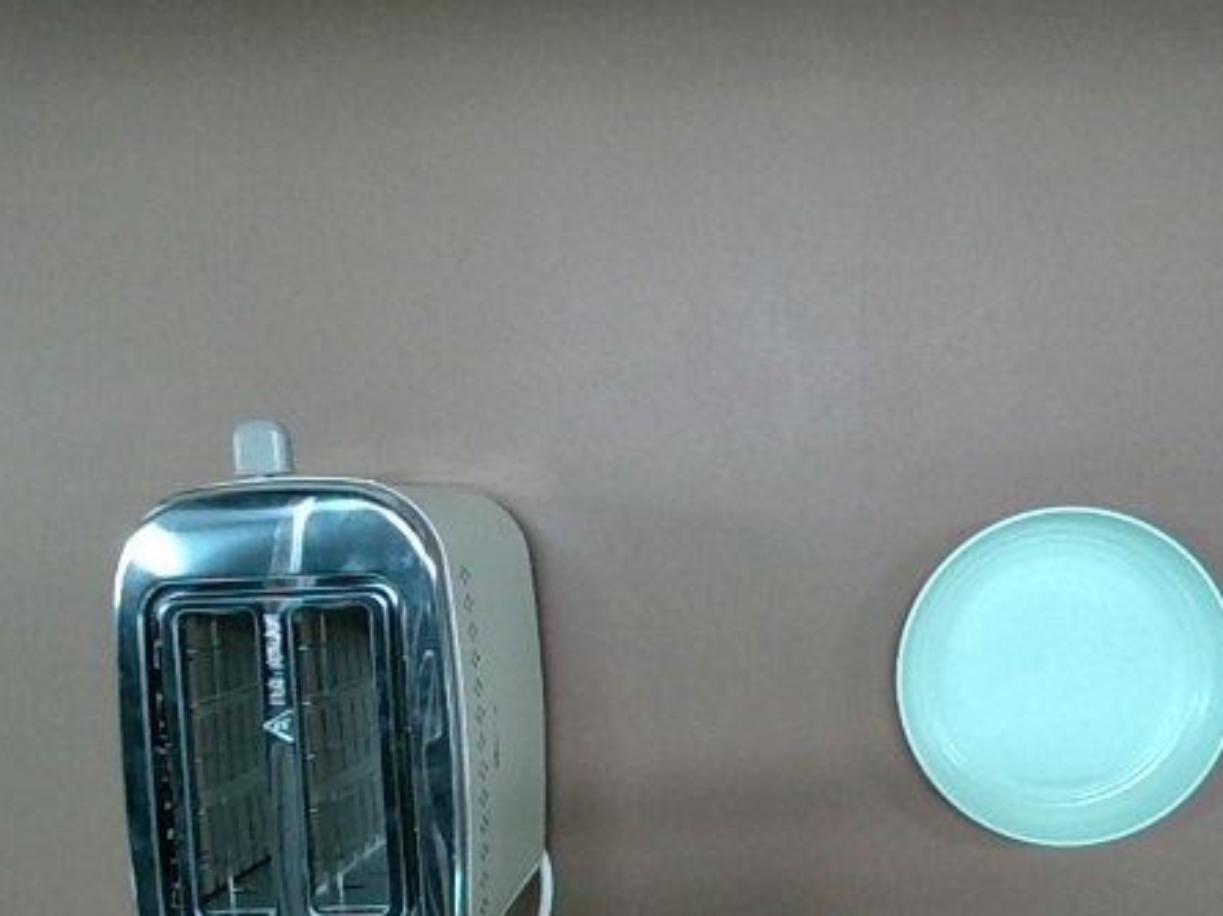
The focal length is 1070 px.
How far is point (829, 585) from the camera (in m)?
0.638
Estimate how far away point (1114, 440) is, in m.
0.628
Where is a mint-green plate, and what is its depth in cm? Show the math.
Location: (1070, 640)
Opposite edges: (1068, 508), (1068, 843)
Span in pixels = 843 - 508 = 335 px
Real span ~ 19.7 cm
Depth = focal length * real span / span in pixels = 1070 * 19.7 / 335 = 62.9 cm
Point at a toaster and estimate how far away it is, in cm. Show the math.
Location: (333, 659)
Opposite edges: (121, 732), (542, 714)
Span in pixels = sqrt((542 - 121)**2 + (732 - 714)**2) = 421 px
Real span ~ 20.9 cm
Depth = focal length * real span / span in pixels = 1070 * 20.9 / 421 = 53.1 cm
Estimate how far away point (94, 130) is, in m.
0.635
